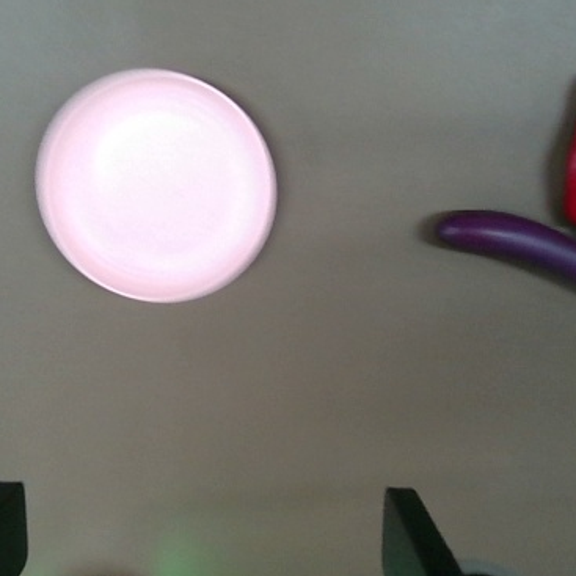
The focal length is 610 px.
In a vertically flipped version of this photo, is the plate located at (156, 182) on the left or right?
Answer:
Left
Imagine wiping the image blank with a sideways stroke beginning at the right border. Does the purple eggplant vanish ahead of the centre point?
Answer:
Yes
